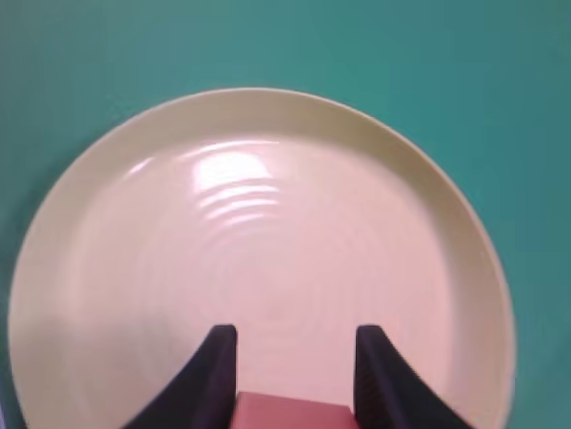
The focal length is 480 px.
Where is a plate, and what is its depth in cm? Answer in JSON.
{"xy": [97, 226], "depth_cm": 21.3}
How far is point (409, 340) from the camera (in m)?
0.20
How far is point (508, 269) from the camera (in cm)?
23.3
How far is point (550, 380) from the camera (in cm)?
20.9
